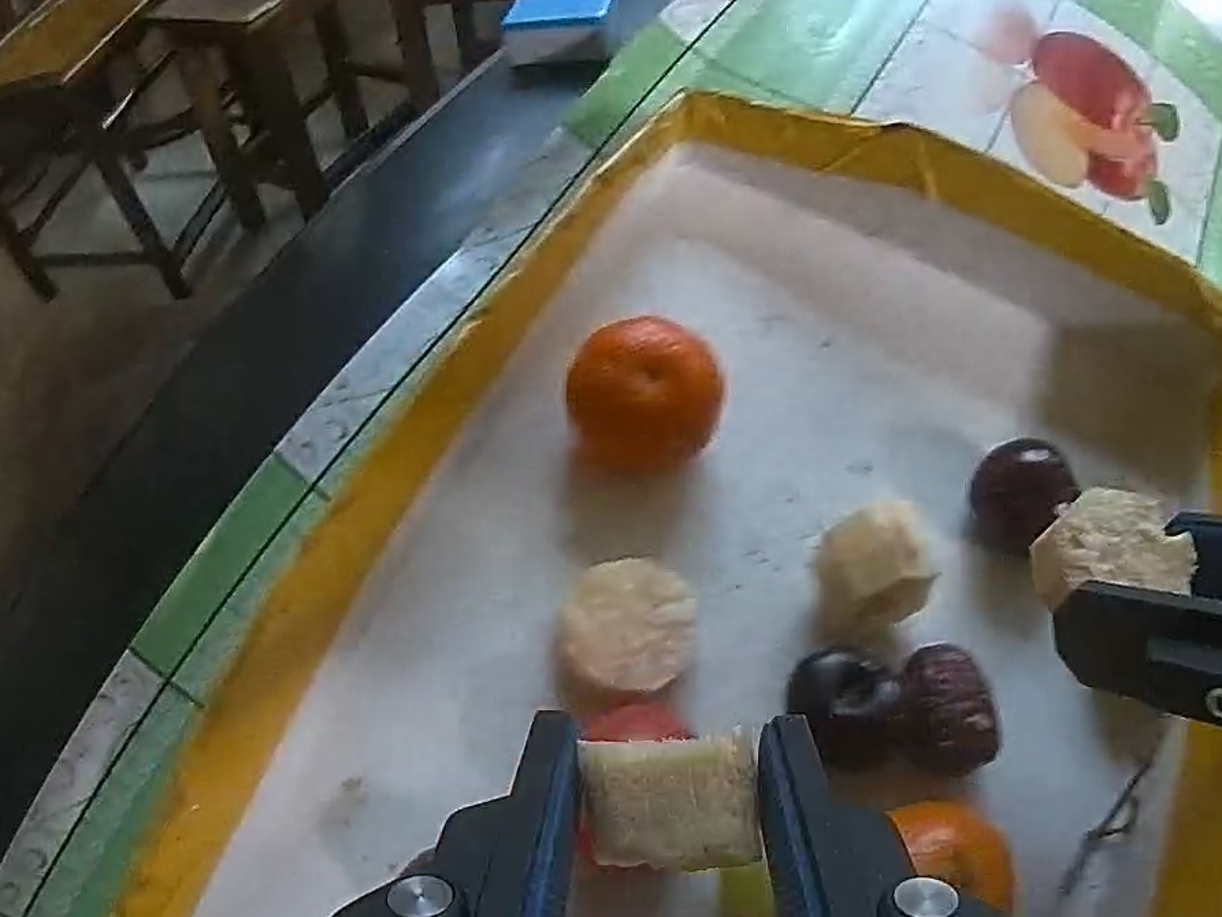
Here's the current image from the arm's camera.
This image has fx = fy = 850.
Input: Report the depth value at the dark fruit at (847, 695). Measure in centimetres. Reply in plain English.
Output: I'd estimate 16.4 centimeters.
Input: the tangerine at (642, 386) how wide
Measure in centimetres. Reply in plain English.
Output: I'd say 3.5 centimeters.
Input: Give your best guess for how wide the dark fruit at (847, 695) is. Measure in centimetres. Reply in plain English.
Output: I'd say 2.4 centimeters.
